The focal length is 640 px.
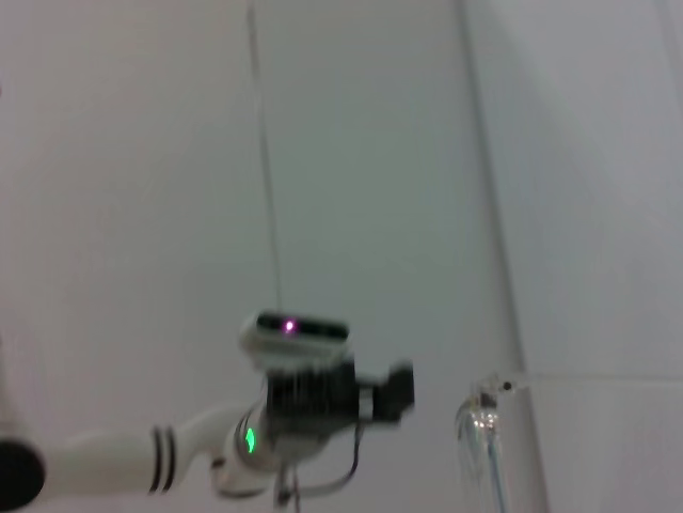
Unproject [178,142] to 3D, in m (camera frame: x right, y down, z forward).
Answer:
(-0.221, -0.150, 0.843)

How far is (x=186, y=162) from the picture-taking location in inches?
33.17

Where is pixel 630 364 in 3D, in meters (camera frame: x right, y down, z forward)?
(0.334, 0.127, 0.775)

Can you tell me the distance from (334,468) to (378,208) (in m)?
0.37

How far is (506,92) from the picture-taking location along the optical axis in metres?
0.95

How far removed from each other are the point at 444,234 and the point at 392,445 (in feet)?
1.03

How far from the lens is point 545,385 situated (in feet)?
2.99

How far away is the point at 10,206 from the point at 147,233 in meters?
0.15

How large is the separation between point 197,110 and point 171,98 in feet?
0.12

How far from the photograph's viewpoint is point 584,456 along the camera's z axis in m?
0.85

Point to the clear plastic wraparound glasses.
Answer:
(482,429)

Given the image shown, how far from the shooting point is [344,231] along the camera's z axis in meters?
0.91

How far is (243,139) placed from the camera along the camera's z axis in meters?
0.88

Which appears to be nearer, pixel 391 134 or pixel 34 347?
pixel 34 347

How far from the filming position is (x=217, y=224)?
845 mm

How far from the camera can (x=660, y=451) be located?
2.432 ft
